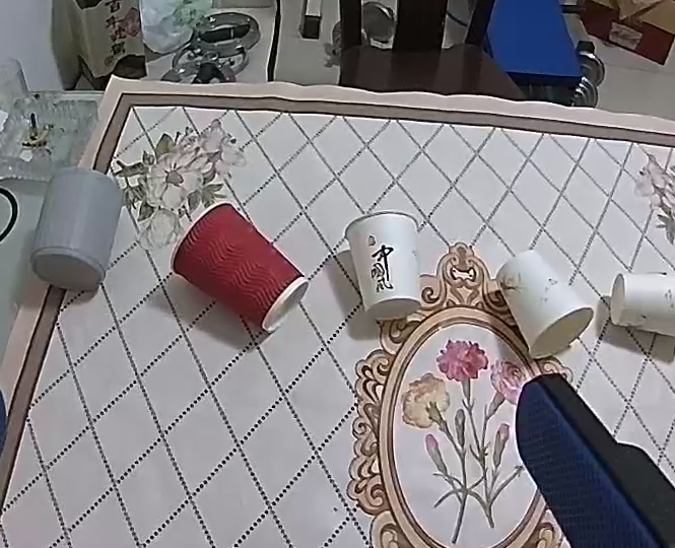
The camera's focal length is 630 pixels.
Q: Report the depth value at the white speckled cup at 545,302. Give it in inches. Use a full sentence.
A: The range from the camera to the white speckled cup at 545,302 is 21.8 in.
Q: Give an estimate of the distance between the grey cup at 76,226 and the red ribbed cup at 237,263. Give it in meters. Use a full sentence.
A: A straight line from the grey cup at 76,226 to the red ribbed cup at 237,263 would be 0.162 m long.
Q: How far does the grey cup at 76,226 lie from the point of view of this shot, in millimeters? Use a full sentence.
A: The grey cup at 76,226 appears at a camera distance of 557 mm.
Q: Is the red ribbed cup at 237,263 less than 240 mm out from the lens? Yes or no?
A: no
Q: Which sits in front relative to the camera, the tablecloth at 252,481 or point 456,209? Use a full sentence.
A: Looking at the tablecloth at 252,481 and point 456,209, what sits nearer the lens is the tablecloth at 252,481.
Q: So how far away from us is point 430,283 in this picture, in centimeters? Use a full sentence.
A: From the viewpoint of this photo, point 430,283 is 63.4 cm away.
